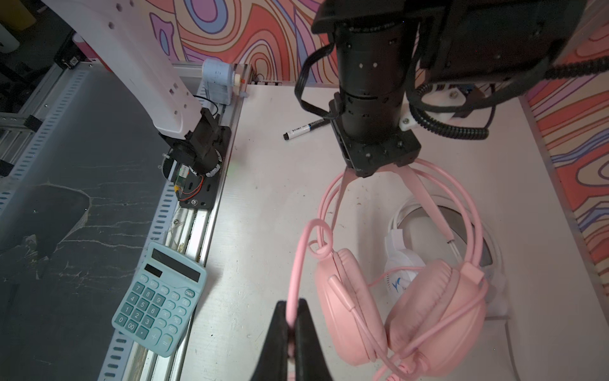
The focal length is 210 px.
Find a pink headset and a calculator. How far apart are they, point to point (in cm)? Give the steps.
Pink headset: at (430, 331), depth ≈ 17.3 cm
Calculator: at (155, 310), depth ≈ 36.2 cm
Offset across the image ≈ 35.4 cm
Depth offset = 36.2 - 17.3 = 18.9 cm
Distance = √(offset across the image² + depth offset²) = √(35.4² + 18.9²) = 40.1 cm
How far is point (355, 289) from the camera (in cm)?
19.9
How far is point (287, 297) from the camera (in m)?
0.386
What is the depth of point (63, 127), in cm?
54.3
